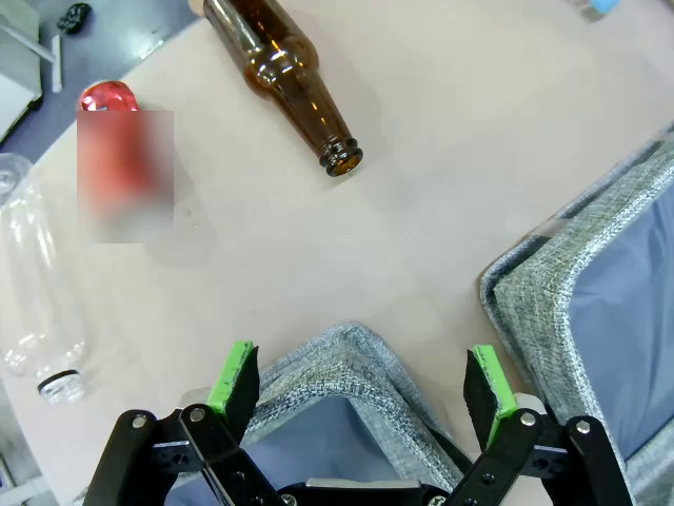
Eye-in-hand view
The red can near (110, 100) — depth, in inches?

Roughly 10.0 inches.

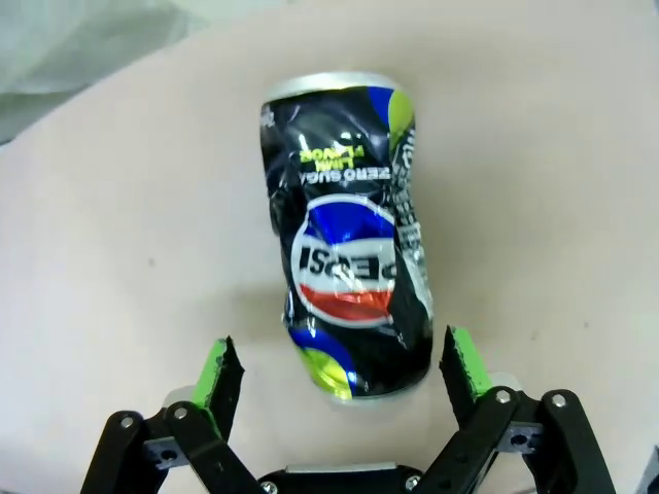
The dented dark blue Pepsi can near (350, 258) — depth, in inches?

Roughly 4.6 inches.

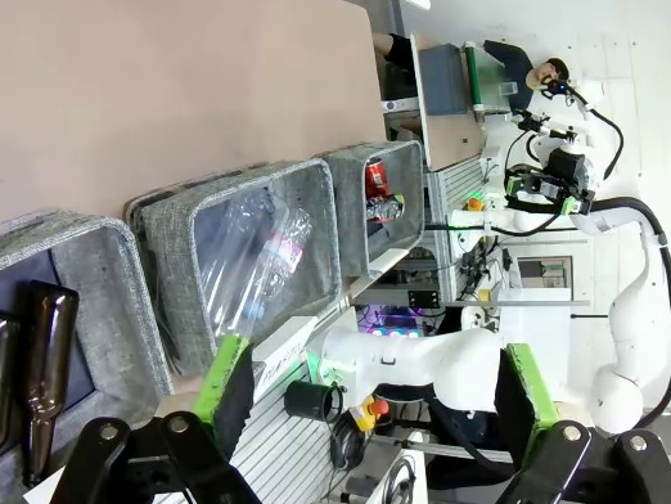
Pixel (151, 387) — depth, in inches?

Roughly 17.2 inches.

